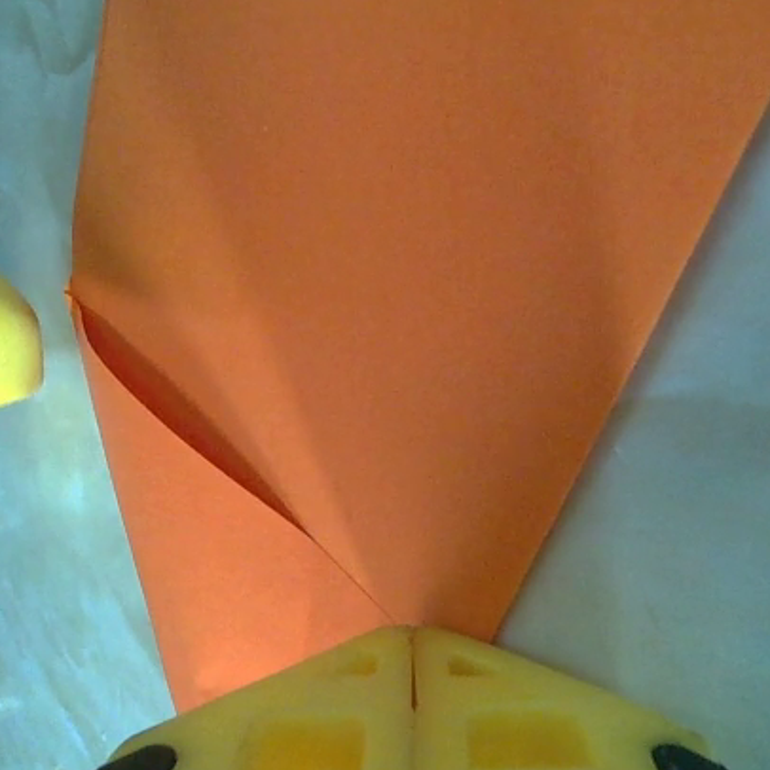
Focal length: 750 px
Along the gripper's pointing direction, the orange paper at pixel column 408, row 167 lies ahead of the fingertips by 14 mm.
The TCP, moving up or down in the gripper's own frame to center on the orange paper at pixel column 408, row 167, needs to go 59 mm up.
